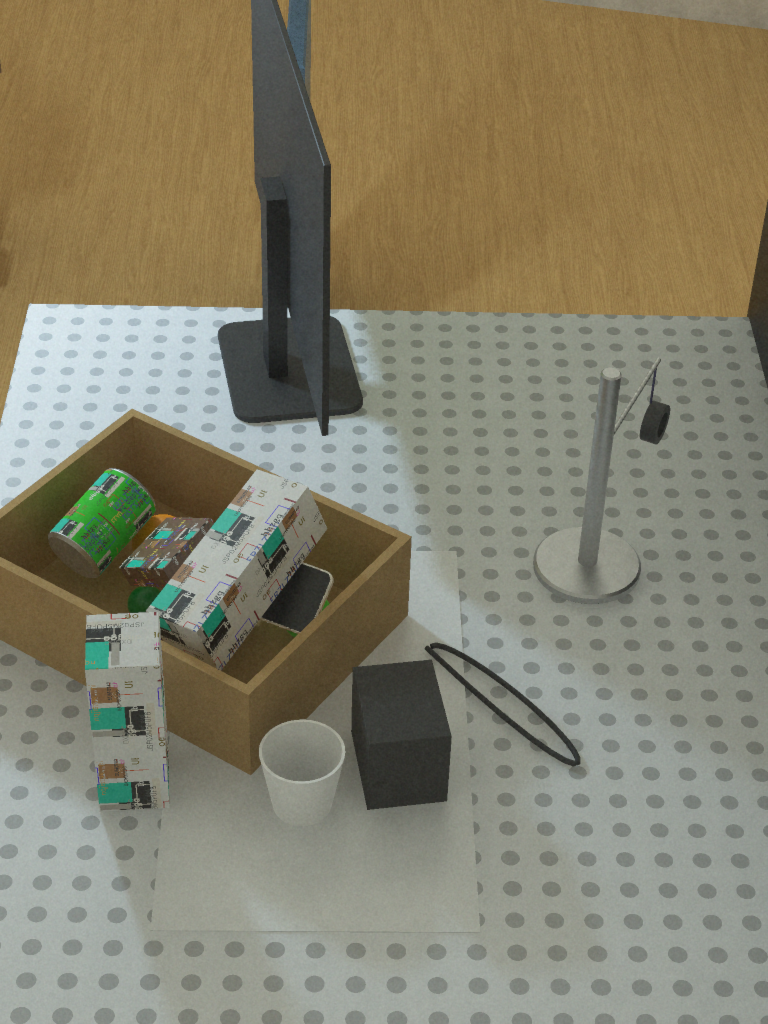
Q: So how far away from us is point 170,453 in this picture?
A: 2.29 m.
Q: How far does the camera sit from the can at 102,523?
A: 2.15 m.
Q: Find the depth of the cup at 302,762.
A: 2.00 m.
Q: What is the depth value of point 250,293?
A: 3.92 m.
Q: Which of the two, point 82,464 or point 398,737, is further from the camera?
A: Point 82,464.
